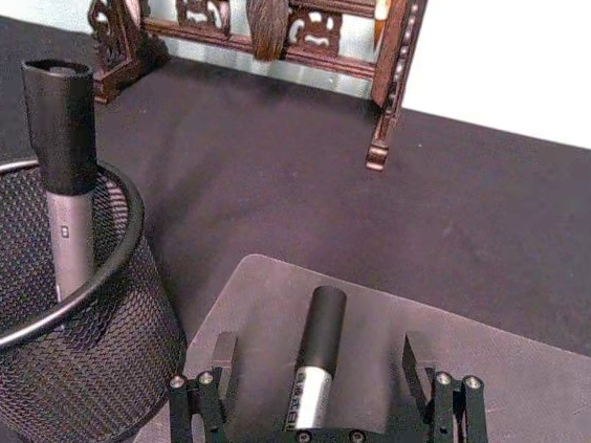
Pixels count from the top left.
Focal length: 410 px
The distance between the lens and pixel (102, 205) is 17.6 cm.
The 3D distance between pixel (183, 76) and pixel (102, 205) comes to 27.7 cm.
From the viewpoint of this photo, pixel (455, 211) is 29.3 cm away.
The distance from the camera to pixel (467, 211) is 29.4 cm.
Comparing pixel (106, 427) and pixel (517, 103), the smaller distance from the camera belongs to pixel (106, 427).
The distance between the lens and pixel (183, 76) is 41.3 cm.
